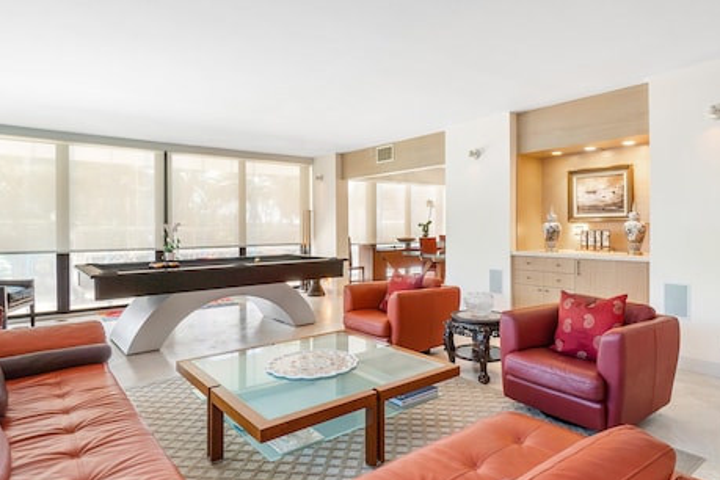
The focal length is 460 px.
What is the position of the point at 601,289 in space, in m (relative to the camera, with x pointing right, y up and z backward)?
(2.43, -0.50, -4.39)

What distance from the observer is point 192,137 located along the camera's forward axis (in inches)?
274

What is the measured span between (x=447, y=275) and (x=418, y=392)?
130 inches

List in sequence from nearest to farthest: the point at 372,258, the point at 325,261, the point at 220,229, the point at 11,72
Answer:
the point at 11,72
the point at 325,261
the point at 220,229
the point at 372,258

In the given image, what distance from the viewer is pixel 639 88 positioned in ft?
13.4

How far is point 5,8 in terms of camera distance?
9.92ft

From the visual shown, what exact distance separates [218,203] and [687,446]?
23.3 ft

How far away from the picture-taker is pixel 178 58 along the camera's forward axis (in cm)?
379

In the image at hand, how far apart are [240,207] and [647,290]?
627 cm

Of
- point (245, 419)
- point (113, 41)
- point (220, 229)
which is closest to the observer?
point (245, 419)

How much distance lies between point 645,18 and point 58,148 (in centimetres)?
703

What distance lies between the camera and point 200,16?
3044 millimetres

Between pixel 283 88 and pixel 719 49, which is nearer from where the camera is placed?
pixel 719 49

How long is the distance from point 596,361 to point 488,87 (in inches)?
112

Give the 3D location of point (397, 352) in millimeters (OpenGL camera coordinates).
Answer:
(261, -748, -3043)

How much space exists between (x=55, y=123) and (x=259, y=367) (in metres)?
5.13

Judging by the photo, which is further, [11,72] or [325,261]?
[325,261]

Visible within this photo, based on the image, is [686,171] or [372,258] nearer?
[686,171]

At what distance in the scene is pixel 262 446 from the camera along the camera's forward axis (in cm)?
246

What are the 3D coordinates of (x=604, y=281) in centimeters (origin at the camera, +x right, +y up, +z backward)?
(244, -41, -436)

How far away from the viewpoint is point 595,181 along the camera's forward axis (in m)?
5.05

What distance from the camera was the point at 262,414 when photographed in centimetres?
206

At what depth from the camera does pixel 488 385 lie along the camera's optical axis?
134 inches
